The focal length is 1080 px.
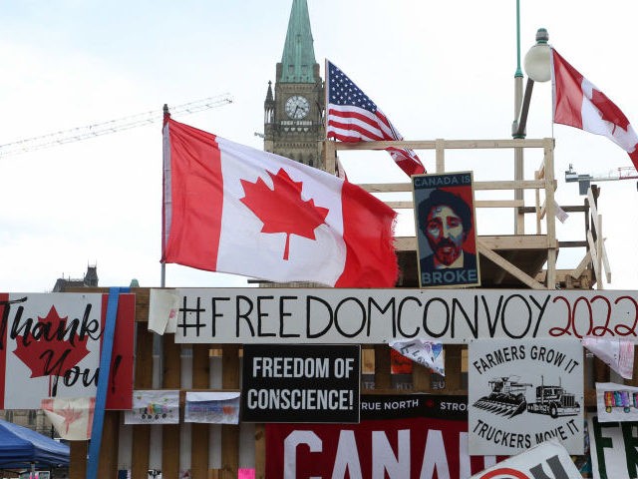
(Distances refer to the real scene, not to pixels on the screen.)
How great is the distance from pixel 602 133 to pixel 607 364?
11.4ft

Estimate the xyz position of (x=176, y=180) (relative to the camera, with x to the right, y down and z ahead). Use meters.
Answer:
(-1.48, -0.62, 11.29)

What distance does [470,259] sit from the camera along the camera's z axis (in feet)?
37.7

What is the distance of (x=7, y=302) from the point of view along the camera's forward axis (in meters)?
10.7

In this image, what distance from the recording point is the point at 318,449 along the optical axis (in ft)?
35.0

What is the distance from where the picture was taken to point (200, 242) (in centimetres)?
1100

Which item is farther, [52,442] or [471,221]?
[52,442]

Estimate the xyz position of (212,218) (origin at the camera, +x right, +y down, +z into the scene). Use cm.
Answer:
(-110, -22, 1116)

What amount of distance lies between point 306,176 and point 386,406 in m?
2.68

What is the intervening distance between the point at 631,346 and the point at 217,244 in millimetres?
4203

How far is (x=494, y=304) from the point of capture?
34.8 feet

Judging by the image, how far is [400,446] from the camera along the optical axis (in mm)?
10617

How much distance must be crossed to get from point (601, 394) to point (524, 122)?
6.08 metres

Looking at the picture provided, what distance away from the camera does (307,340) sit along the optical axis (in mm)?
10648

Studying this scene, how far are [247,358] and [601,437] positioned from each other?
3.57 meters

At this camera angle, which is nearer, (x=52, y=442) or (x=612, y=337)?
(x=612, y=337)

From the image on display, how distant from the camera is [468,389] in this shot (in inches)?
419

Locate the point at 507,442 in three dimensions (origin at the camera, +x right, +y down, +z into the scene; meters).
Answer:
(1.84, 1.97, 10.51)

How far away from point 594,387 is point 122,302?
4.80 m

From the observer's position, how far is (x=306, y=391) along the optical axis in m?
10.6

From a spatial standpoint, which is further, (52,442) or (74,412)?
(52,442)
